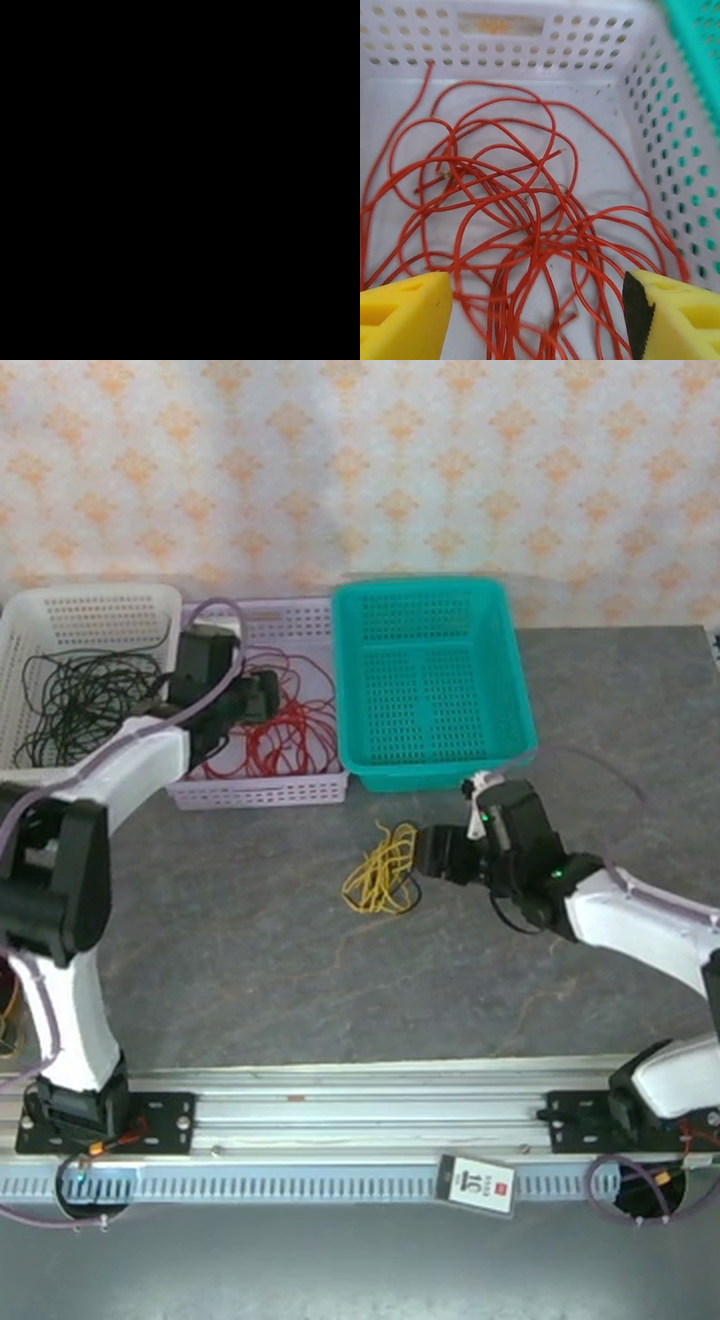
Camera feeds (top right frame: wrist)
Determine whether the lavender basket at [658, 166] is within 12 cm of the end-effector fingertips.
No

